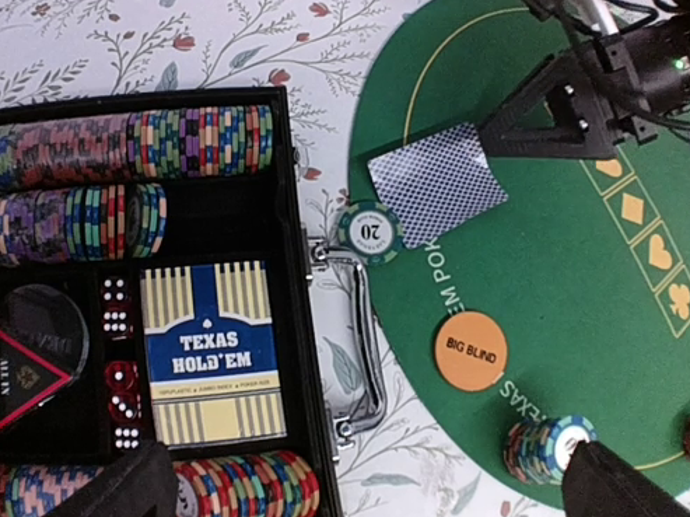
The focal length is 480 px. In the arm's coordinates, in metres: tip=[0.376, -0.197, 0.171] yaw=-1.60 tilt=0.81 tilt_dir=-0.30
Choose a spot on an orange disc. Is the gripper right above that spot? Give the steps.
Orange disc: at (470, 343)
Where the gripper would land: (295, 424)
Gap right in the image ~ 0.108 m
Gap up in the image ~ 0.045 m
Image right, in the arm's axes = (cos(yaw), sin(yaw)) = (cos(-1.60), sin(-1.60)) = (-0.029, -1.000)
Image up, in the arm's axes = (-sin(yaw), cos(yaw)) = (1.000, -0.029)
Move = gap right * image right + gap up * image up = 0.108 * (-0.029, -1.000) + 0.045 * (1.000, -0.029) = (0.042, -0.109) m
Goal = tip + move = (0.376, -0.197) + (0.042, -0.109) = (0.418, -0.306) m
Distance to move = sqrt(0.042**2 + (-0.109)**2) = 0.117 m
Lined up (within 0.02 m)? 0.117 >= 0.02, so no
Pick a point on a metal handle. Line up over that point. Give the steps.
Metal handle: at (324, 255)
Where the gripper would land: (295, 424)
Gap right in the image ~ 0.013 m
Gap up in the image ~ 0.089 m
Image right, in the arm's axes = (cos(yaw), sin(yaw)) = (cos(-1.60), sin(-1.60)) = (-0.029, -1.000)
Image up, in the arm's axes = (-sin(yaw), cos(yaw)) = (1.000, -0.029)
Move = gap right * image right + gap up * image up = 0.013 * (-0.029, -1.000) + 0.089 * (1.000, -0.029) = (0.089, -0.016) m
Goal = tip + move = (0.376, -0.197) + (0.089, -0.016) = (0.465, -0.213) m
Distance to move = sqrt(0.089**2 + (-0.016)**2) = 0.090 m
Already lined up (within 0.02 m)? 0.090 >= 0.02, so no
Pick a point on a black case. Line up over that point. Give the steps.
Black case: at (221, 217)
Where the gripper would land: (295, 424)
Gap right in the image ~ -0.043 m
Gap up in the image ~ 0.109 m
Image right, in the arm's axes = (cos(yaw), sin(yaw)) = (cos(-1.60), sin(-1.60)) = (-0.029, -1.000)
Image up, in the arm's axes = (-sin(yaw), cos(yaw)) = (1.000, -0.029)
Move = gap right * image right + gap up * image up = -0.043 * (-0.029, -1.000) + 0.109 * (1.000, -0.029) = (0.110, 0.040) m
Goal = tip + move = (0.376, -0.197) + (0.110, 0.040) = (0.486, -0.157) m
Distance to move = sqrt(0.110**2 + 0.040**2) = 0.117 m
Already lined up (within 0.02 m)? 0.117 >= 0.02, so no
